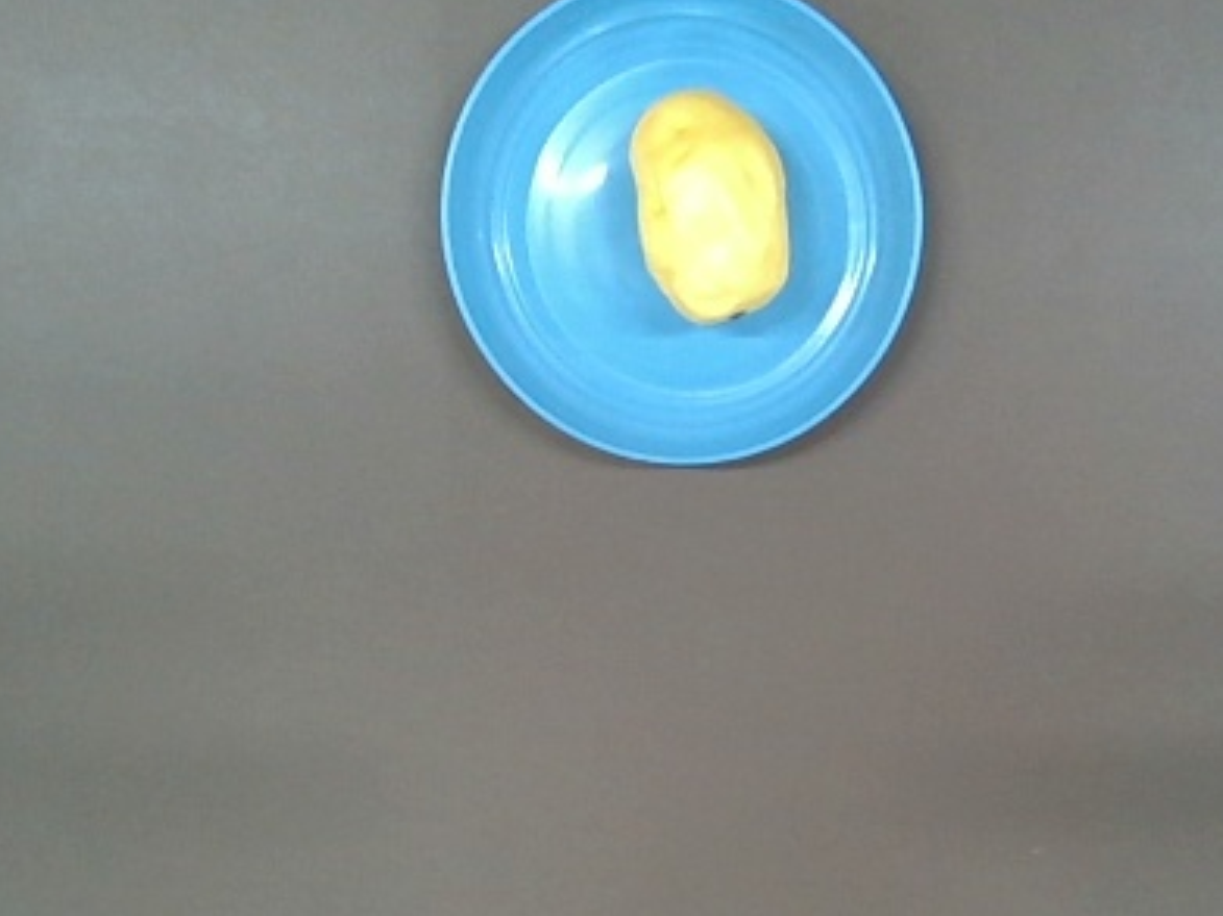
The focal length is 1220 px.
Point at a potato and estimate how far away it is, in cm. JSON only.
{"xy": [711, 207], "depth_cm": 47.2}
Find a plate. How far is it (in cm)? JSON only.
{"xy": [842, 292], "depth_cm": 51.5}
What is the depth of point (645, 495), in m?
0.545
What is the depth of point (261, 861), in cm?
58.3
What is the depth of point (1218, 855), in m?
0.580
